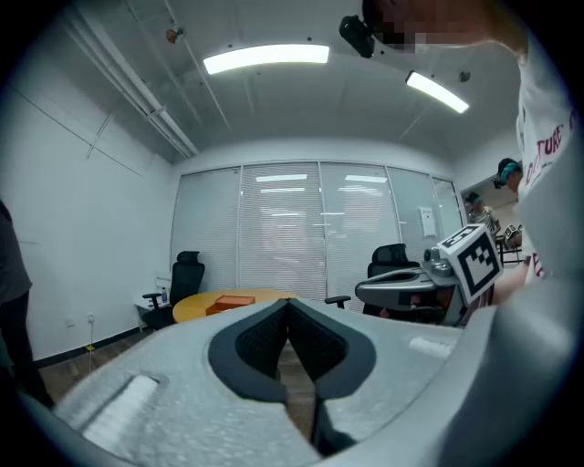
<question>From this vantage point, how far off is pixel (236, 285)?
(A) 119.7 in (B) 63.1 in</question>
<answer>B</answer>
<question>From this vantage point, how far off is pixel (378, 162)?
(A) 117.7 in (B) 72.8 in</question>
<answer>B</answer>
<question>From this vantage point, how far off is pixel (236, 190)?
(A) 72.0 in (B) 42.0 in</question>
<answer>A</answer>
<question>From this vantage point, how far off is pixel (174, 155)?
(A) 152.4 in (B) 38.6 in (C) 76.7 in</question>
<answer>C</answer>
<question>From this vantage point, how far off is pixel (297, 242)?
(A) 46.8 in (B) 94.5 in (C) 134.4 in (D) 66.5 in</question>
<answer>D</answer>
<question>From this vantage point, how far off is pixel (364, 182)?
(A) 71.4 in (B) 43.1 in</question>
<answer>A</answer>
